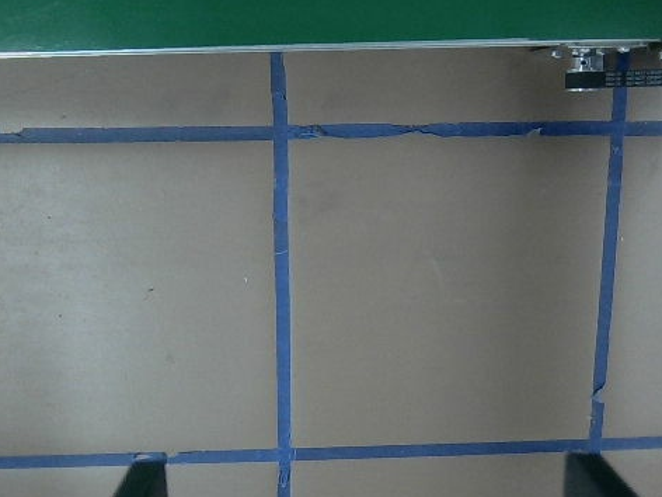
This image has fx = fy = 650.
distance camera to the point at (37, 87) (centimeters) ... 43.6
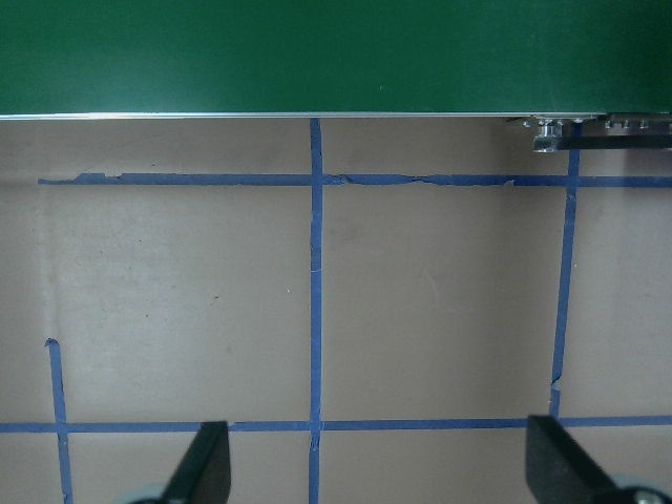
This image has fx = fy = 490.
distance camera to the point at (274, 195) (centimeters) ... 45.2
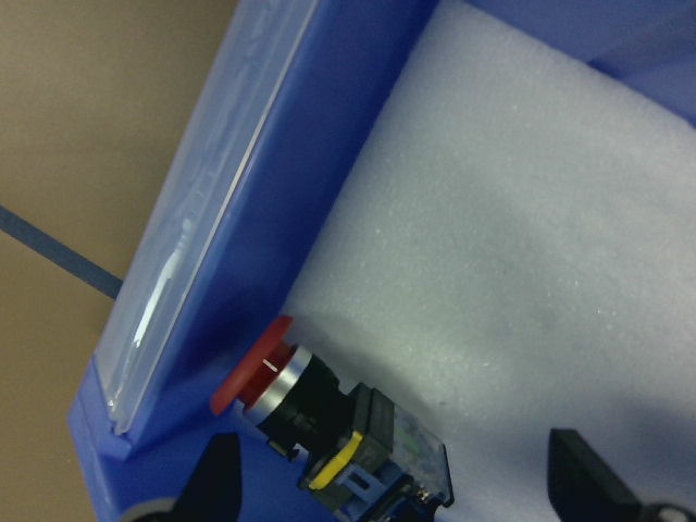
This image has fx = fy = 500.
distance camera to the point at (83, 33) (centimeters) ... 19.9
